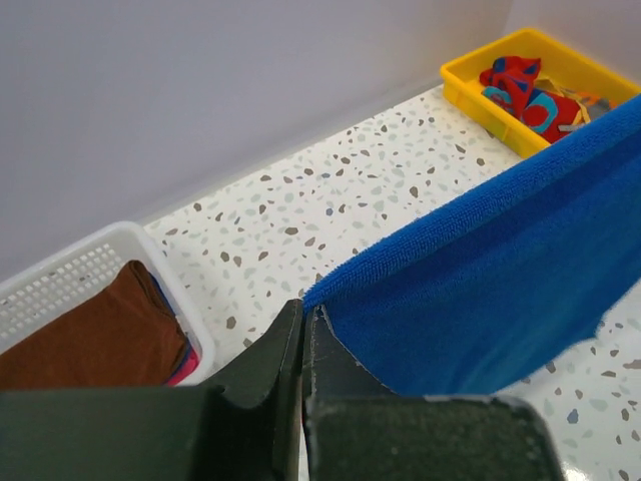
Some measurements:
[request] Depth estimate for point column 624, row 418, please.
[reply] 18.1 inches
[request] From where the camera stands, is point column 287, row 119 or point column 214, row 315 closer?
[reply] point column 214, row 315
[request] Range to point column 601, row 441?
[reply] 17.6 inches
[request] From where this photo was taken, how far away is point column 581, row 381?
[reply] 19.1 inches
